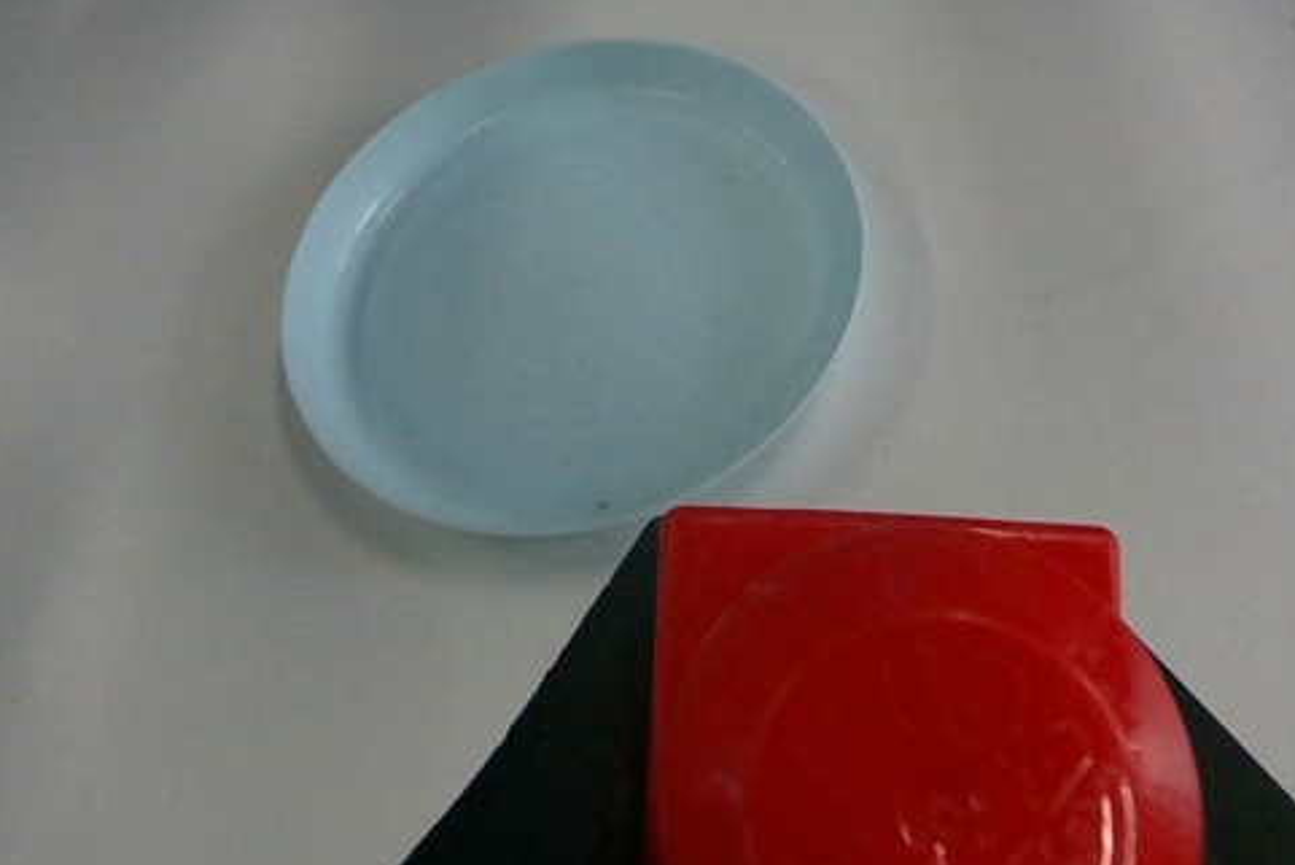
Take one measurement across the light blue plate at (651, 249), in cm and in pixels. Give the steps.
Physical size ~ 18.4 cm
Edges: (307, 422), (839, 155)
Apparent size = sqrt((839 - 307)**2 + (422 - 155)**2) = 595 px
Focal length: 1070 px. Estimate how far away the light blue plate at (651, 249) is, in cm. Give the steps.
Depth = focal length * physical size / apparent size = 1070 * 18.4 / 595 = 33.1 cm
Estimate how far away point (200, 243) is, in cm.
38.0
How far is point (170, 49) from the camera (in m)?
0.437
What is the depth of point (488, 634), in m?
0.292
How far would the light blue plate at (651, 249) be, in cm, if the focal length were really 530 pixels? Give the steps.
Depth = focal length * physical size / apparent size = 530 * 18.4 / 595 = 16.4 cm
